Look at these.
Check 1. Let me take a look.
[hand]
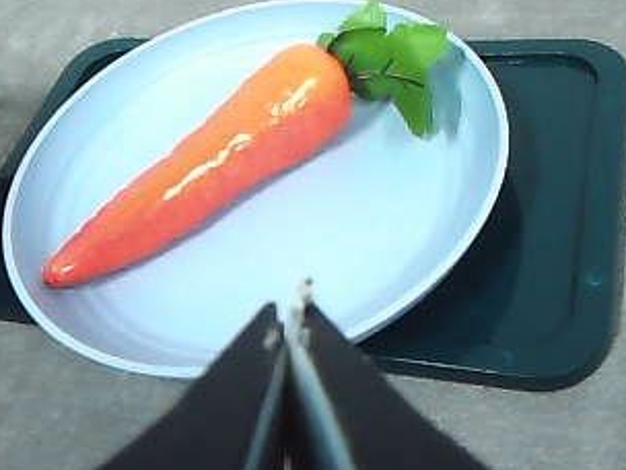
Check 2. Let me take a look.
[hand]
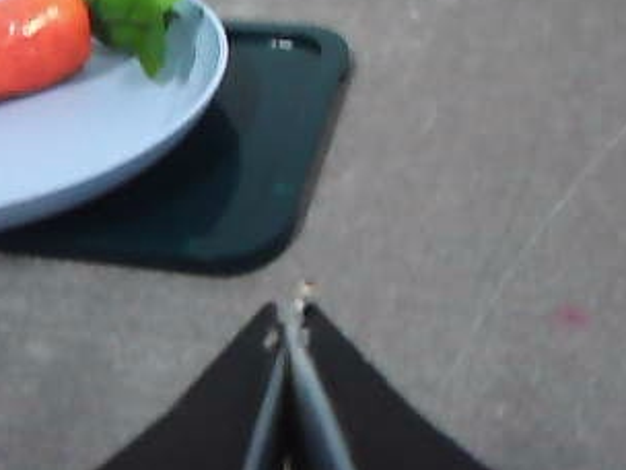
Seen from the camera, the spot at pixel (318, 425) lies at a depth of ten centimetres.
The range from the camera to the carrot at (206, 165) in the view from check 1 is thirty-six centimetres.
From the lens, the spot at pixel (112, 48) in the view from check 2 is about forty-one centimetres away.
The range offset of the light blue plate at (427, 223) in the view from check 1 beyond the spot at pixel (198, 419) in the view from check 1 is twenty-five centimetres.
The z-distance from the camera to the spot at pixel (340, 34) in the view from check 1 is thirty-six centimetres.
